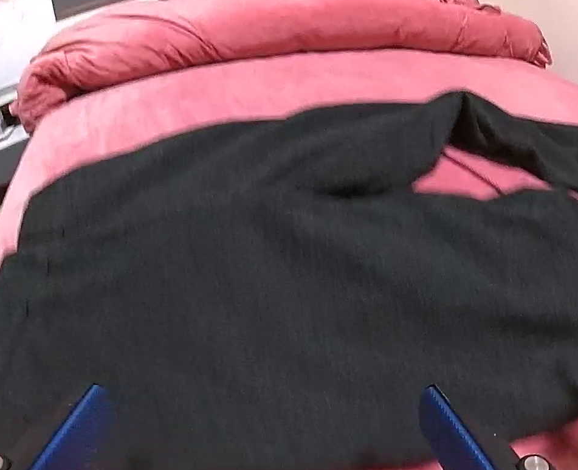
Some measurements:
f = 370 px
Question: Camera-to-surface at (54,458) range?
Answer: 63 mm.

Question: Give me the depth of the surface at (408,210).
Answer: 307 mm.

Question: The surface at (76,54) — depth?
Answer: 685 mm.

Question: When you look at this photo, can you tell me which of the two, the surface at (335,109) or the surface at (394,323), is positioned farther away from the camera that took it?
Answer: The surface at (335,109).

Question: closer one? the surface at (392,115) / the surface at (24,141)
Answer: The surface at (392,115).

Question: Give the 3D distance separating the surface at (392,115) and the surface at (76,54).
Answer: 718 mm.

